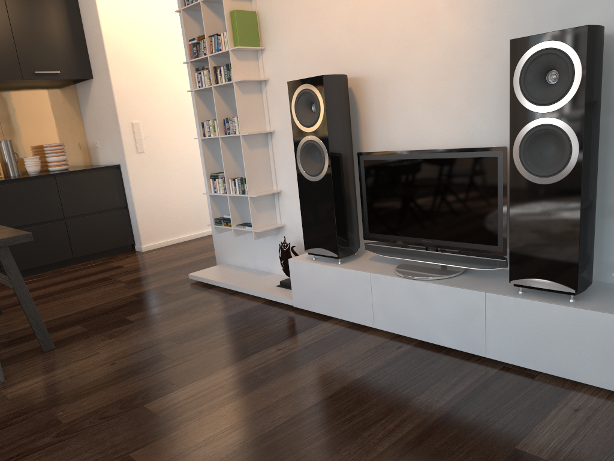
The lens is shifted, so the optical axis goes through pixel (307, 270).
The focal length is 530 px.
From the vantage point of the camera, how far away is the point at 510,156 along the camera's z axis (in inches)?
82.1

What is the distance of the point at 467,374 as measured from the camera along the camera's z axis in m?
2.28

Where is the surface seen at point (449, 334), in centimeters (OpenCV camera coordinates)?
(67, 30, 248)

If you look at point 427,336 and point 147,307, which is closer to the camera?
point 427,336

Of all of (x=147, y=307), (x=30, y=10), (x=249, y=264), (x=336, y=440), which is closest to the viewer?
(x=336, y=440)

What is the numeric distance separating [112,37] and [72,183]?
1.41m

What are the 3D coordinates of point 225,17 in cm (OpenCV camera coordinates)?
(-50, -155, 325)

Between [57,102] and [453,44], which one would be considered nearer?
[453,44]

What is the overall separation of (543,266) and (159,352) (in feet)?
6.38

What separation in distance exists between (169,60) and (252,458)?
4.64 m

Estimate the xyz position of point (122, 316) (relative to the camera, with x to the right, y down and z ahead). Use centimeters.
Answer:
(-122, 30, 350)

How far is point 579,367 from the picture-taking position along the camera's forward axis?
2.07m

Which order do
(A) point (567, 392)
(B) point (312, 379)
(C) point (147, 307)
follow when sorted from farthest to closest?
(C) point (147, 307)
(B) point (312, 379)
(A) point (567, 392)

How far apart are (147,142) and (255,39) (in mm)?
2360

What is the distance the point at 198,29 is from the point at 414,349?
2631 mm

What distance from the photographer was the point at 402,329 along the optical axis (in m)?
2.69

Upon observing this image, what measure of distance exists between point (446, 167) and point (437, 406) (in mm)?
1084

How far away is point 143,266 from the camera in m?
4.82

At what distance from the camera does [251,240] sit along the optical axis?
13.2 ft

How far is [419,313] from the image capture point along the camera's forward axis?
2581 millimetres

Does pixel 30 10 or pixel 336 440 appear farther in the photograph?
pixel 30 10

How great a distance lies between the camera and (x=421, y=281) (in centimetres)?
252

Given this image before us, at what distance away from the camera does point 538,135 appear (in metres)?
2.01
